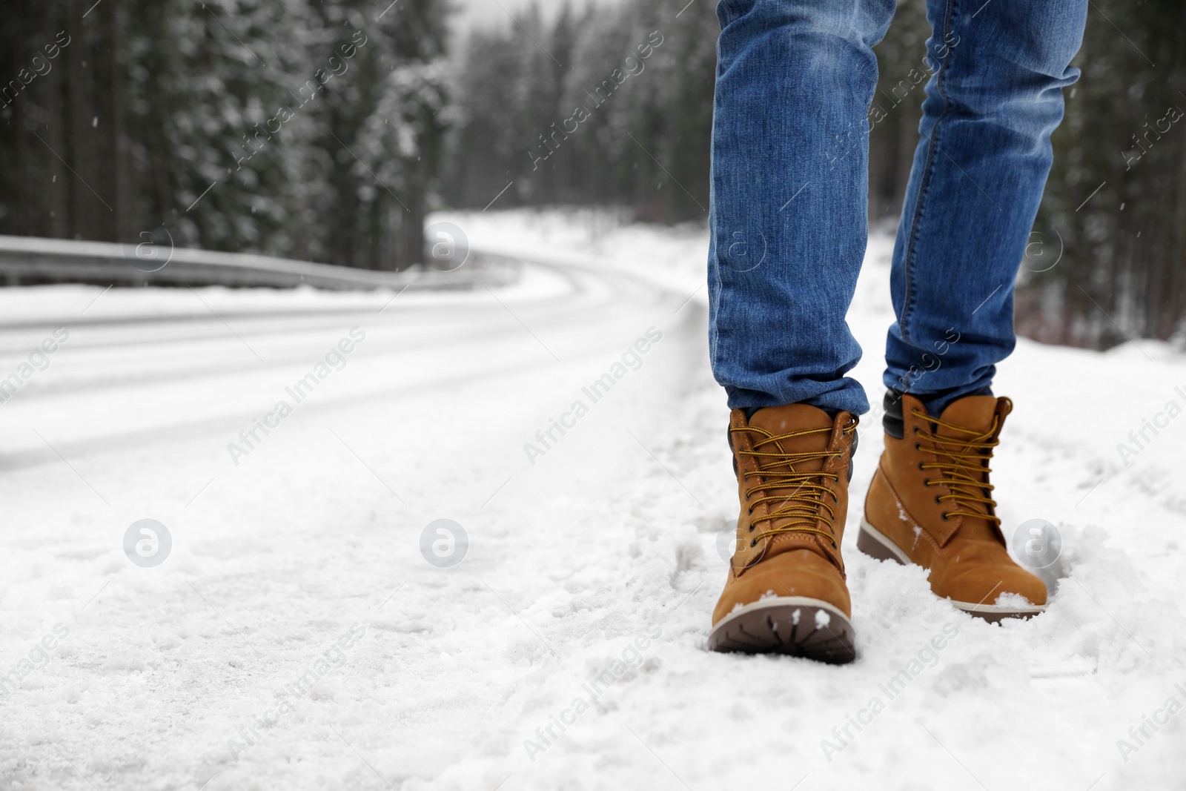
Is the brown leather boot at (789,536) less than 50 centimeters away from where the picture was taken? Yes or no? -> No.
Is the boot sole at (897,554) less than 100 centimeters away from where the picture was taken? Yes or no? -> Yes.
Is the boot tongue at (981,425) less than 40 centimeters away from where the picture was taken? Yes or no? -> No.
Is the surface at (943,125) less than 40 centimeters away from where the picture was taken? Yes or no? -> No.
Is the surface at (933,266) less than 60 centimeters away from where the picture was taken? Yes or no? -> No.
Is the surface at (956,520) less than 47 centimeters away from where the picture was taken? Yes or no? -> No.
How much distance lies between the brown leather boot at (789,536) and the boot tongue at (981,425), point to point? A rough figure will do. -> 24 centimeters.
